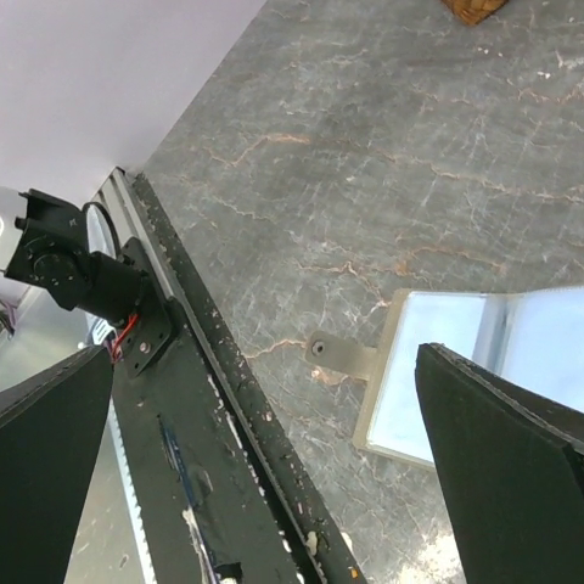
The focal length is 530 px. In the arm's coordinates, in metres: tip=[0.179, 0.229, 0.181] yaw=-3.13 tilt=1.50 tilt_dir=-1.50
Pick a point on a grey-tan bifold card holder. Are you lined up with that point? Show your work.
Grey-tan bifold card holder: pixel (576, 341)
Spot straight below the gripper: (497, 476)
Error right in the picture ~ 0.058 m
Error up in the picture ~ 0.043 m
Picture right, in the arm's axes = (cos(yaw), sin(yaw)) = (cos(-3.13), sin(-3.13)) = (-1.000, -0.012)
Picture up, in the arm's axes = (-sin(yaw), cos(yaw)) = (0.012, -1.000)
Move = error right * picture right + error up * picture up = 0.058 * (-1.000, -0.012) + 0.043 * (0.012, -1.000) = (-0.057, -0.044) m
Goal = tip + move = (0.179, 0.229) + (-0.057, -0.044) = (0.122, 0.185) m
Length of the move = sqrt((-0.057)**2 + (-0.044)**2) = 0.072 m
Lined up (within 0.02 m)? 0.072 >= 0.02, so no
